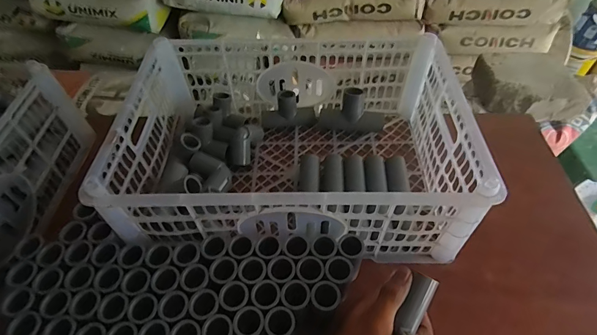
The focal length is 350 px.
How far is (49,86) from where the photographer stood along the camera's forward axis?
44.1 cm

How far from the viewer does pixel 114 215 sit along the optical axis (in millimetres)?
340

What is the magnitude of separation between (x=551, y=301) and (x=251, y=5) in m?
0.94

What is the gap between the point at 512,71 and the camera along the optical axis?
86.8 centimetres

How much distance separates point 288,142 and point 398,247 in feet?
0.76

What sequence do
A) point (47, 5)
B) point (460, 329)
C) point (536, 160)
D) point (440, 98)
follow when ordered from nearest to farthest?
point (460, 329), point (440, 98), point (536, 160), point (47, 5)

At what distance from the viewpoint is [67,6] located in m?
0.97

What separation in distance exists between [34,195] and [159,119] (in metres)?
0.18

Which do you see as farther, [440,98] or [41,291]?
[440,98]

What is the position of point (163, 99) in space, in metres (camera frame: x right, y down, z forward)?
(-0.193, -0.098, 0.496)

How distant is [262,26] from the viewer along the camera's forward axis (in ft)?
3.48

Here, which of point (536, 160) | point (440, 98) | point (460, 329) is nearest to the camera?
point (460, 329)

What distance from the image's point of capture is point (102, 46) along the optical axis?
3.383ft

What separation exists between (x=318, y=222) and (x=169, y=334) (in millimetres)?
181

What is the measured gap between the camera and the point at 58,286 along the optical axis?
34.0cm

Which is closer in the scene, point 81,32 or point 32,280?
point 32,280

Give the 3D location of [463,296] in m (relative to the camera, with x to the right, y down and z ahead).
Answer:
(0.194, 0.151, 0.405)

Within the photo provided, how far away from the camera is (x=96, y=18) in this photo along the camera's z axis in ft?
3.27

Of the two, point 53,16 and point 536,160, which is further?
point 53,16

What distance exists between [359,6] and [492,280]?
0.83 m

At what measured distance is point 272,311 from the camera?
32.9 cm

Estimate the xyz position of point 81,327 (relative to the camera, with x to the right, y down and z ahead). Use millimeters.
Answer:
(-200, 147, 317)

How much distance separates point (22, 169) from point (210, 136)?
225mm
